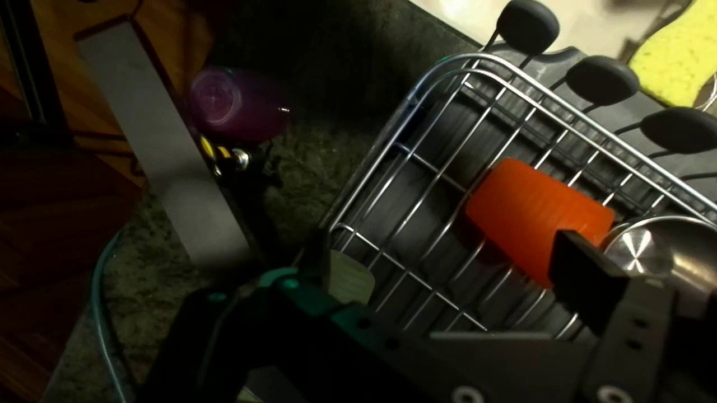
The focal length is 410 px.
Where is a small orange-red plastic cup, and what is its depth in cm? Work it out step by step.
Pixel: (524, 206)
Edges: (508, 256), (563, 183)
Size in pixels = √((563 − 508)² + (256 − 183)²) = 91 px
True size ≈ 6.6 cm
Depth = focal length × true size / size in pixels = 410 × 6.6 / 91 = 29.7 cm
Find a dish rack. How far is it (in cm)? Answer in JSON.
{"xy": [479, 115], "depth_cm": 36.2}
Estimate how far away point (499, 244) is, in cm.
31.5
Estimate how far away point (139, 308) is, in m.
0.506
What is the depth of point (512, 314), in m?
0.378
